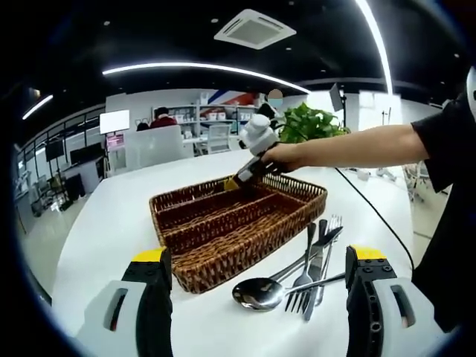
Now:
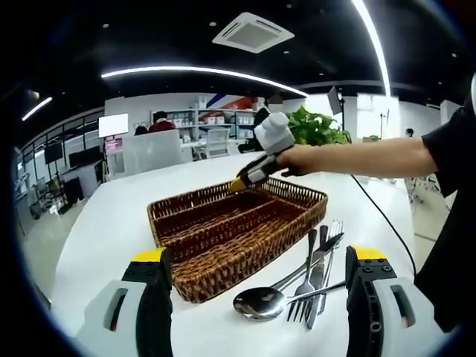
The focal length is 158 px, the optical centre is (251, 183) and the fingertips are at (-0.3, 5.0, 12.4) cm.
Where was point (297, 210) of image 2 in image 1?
[296, 203]
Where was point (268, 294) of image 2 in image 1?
[267, 285]
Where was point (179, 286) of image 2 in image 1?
[180, 276]
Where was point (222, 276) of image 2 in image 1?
[221, 266]
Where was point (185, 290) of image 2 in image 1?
[186, 280]
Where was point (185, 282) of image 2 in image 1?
[186, 272]
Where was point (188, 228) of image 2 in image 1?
[189, 221]
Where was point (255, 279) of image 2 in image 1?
[254, 270]
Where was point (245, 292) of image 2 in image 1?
[244, 282]
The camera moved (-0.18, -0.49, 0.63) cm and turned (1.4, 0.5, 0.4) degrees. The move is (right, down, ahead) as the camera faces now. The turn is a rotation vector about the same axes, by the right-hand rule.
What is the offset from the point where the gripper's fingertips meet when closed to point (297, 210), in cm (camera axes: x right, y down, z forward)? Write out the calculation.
Match in image 1: (296, 203)
Lens distortion: small
Without the rotation = (296, 203) rotated by (-1.4, -0.5, -0.4) degrees = (295, 207)
Parallax in y = 207 - 210 = -3 px, too small to triangulate
Depth by eye ≈ 29.6 cm
Right of the camera ≈ 8.8 cm
Down from the camera ≈ 5.2 cm
From the fingertips = (right, down, depth) - fingertips = (8.8, 5.2, 29.6) - (-0.3, 5.0, 12.4) = (9.1, 0.2, 17.2) cm
Between the fingers? no
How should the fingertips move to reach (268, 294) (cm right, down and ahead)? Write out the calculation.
Match in image 1: (267, 285)
Lens distortion: too large to triangulate
Depth by eye ≈ 14.8 cm
Right of the camera ≈ 1.9 cm
Down from the camera ≈ 12.9 cm
From the fingertips = (right, down, depth) - fingertips = (1.9, 12.9, 14.8) - (-0.3, 5.0, 12.4) = (2.2, 7.9, 2.4) cm
Between the fingers? no
